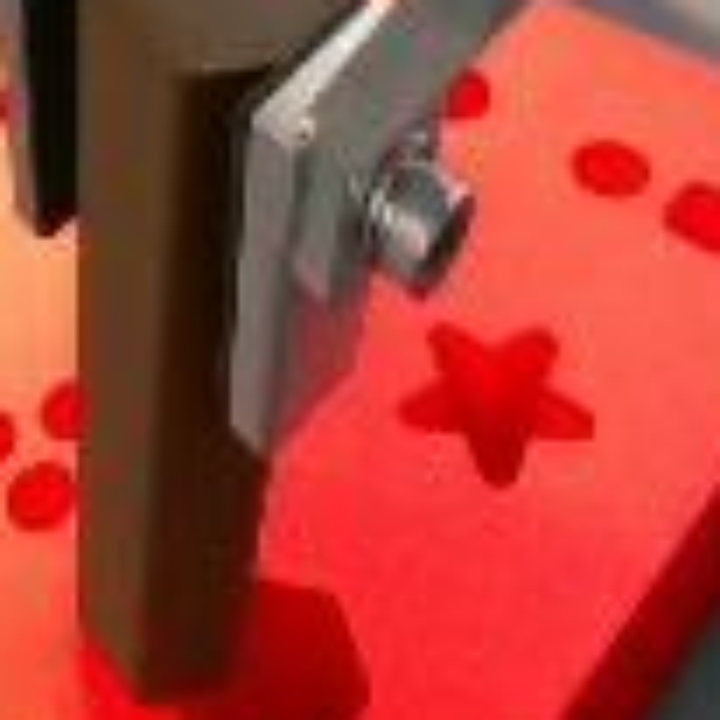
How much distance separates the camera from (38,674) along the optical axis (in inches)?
7.50

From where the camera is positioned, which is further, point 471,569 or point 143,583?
point 471,569

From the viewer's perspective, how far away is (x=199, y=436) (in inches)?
6.20

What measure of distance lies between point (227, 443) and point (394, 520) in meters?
0.06

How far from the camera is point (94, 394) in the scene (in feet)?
0.53

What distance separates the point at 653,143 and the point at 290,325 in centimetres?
17.7

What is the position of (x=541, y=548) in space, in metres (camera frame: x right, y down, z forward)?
(0.033, 0.027, 0.213)

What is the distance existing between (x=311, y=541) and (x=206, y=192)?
0.296 ft

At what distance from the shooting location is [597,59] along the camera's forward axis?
1.024 feet

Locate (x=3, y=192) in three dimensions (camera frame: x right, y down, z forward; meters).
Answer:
(-0.093, -0.033, 0.277)

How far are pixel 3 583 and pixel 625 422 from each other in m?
0.13

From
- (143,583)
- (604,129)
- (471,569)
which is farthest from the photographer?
(604,129)

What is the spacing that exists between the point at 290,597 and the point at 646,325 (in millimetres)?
93

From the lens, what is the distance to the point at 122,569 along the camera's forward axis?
0.573ft

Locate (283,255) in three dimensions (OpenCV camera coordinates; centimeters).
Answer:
(-0.9, -0.9, 12.6)

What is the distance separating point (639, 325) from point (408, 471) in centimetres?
6.0

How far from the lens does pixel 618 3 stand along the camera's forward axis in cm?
43.2

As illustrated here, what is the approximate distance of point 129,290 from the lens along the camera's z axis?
14.5cm

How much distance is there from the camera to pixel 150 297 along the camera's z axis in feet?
0.46

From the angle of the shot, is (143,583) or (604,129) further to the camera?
(604,129)

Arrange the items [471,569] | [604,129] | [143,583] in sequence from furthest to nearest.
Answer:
[604,129] → [471,569] → [143,583]

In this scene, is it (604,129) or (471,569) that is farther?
(604,129)

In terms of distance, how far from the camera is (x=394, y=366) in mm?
241
